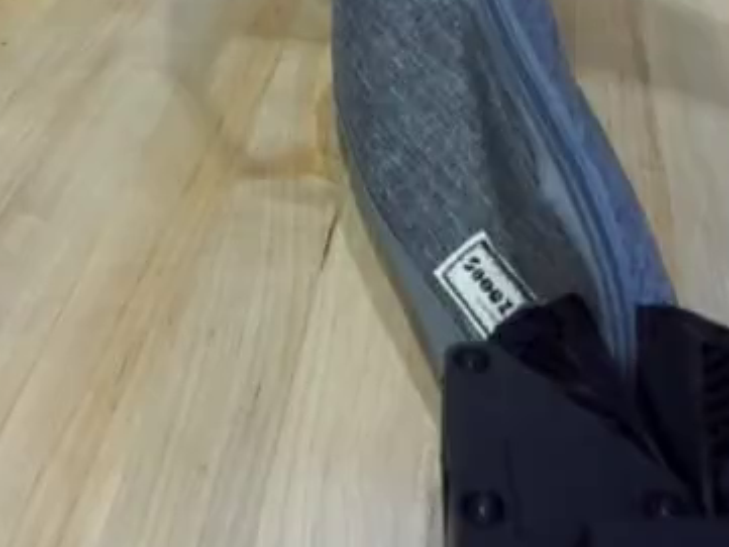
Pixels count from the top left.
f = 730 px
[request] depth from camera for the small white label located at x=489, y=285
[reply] 22.1 cm
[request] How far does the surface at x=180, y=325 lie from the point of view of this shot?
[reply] 27.2 cm
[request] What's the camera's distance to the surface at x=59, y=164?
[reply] 33.5 cm
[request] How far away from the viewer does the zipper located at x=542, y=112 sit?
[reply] 19.7 cm
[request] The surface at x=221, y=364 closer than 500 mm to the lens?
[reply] yes
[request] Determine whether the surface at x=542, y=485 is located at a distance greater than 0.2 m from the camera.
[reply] no
